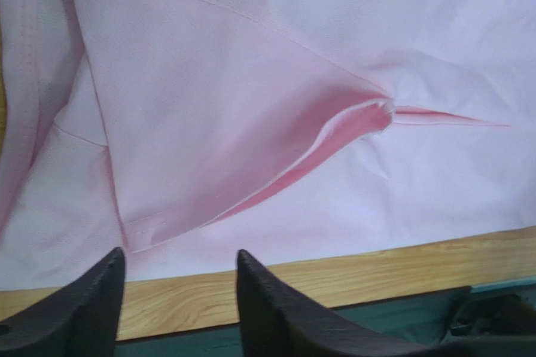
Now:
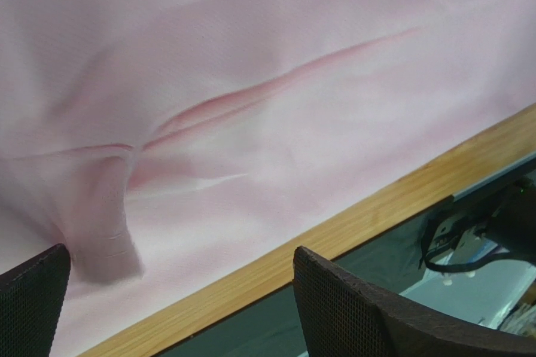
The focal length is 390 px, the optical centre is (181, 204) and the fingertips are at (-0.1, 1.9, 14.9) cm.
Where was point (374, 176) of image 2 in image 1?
[444, 226]
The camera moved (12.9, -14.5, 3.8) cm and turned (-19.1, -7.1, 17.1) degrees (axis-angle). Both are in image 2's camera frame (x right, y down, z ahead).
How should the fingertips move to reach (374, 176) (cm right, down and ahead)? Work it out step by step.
In image 1: (444, 226)
Lens distortion: small
Without the rotation = (444, 226) rotated by (19.1, 7.1, -17.1) degrees = (518, -13)
Parallax in y = -13 - 176 = -189 px
Pixels from centre = -13 - 204 = -217 px
Depth = (focal length * move down - pixels from centre * move ahead) / parallax = (390 * (-14.5) - (-217) * 3.8) / (-189) = (-5655 - (-824.6)) / (-189) = -4830.4 / (-189) = 25.6 cm
Right of the camera = (x - centre x) * depth / focal length = (374 - 181) * 25.6 / 390 = 12.7 cm
Down from the camera = (y - centre y) * depth / focal length = (176 - 204) * 25.6 / 390 = -1.8 cm
Offset = (right, down, depth) - fingertips = (12.7, -1.8, 25.6) - (-0.1, 1.9, 14.9) = (12.8, -3.7, 10.7) cm
Would the fingertips close on that exact spot? no
